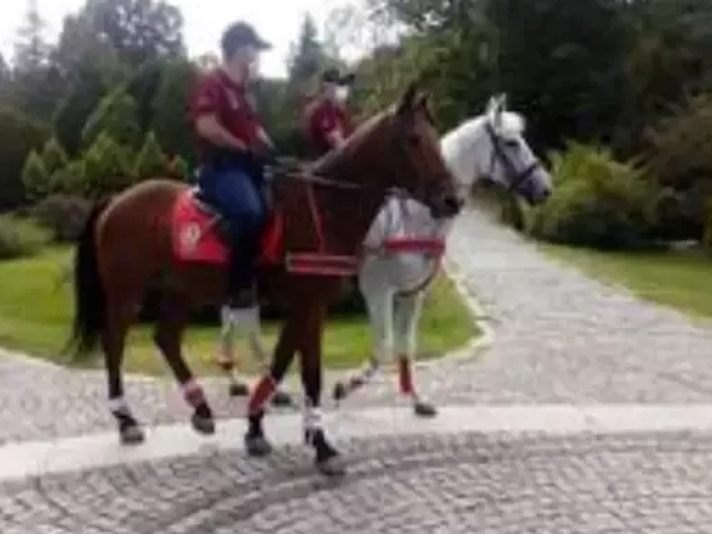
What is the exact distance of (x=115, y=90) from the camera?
36.6m

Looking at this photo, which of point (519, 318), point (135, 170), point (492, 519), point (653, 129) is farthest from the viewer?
point (653, 129)

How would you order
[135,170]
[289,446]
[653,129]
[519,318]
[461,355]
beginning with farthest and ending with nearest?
[653,129] > [135,170] > [519,318] > [461,355] > [289,446]

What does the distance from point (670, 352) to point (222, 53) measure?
25.1 feet

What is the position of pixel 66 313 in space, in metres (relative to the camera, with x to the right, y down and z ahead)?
(-4.70, 0.75, 17.67)

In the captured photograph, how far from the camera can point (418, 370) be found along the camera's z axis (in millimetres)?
11201

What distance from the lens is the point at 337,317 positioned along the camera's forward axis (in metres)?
16.2

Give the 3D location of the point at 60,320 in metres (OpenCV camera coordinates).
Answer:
(-4.57, 0.83, 16.89)

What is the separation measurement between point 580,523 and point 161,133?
97.0ft

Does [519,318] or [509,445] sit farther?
[519,318]

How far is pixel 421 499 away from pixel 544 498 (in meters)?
0.79

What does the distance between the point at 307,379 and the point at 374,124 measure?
1803 mm

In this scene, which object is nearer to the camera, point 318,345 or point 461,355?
point 318,345

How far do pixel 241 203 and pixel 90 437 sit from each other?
2.31 meters

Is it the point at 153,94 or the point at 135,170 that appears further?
the point at 153,94

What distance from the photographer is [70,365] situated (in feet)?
37.5

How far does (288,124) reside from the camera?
3148 centimetres

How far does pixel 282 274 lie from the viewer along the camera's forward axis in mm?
7474

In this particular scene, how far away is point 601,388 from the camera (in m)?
10.6

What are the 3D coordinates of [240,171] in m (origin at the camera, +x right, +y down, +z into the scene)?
(-0.78, -0.65, 7.36)

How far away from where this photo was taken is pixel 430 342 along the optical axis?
1315 cm

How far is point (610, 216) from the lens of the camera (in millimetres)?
29111

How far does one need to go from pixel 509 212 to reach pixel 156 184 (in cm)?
2729
